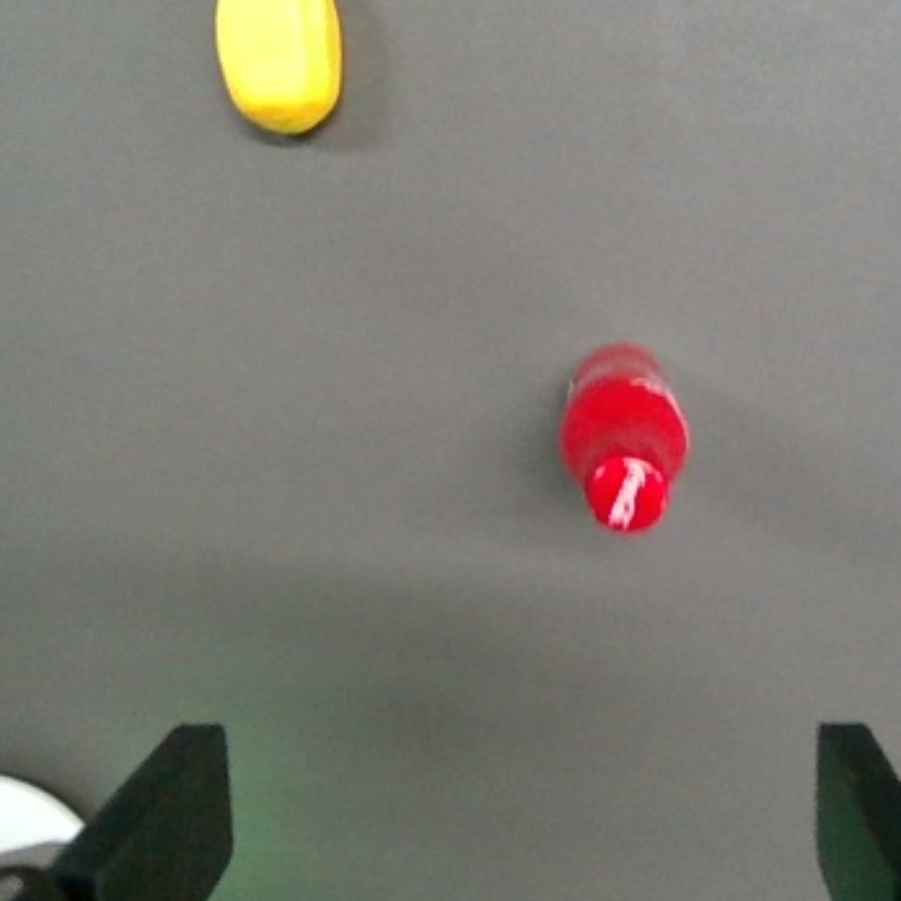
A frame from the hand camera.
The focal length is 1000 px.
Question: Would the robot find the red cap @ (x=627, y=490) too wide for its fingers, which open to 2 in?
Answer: nope

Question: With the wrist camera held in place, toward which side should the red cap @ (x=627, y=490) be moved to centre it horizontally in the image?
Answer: left

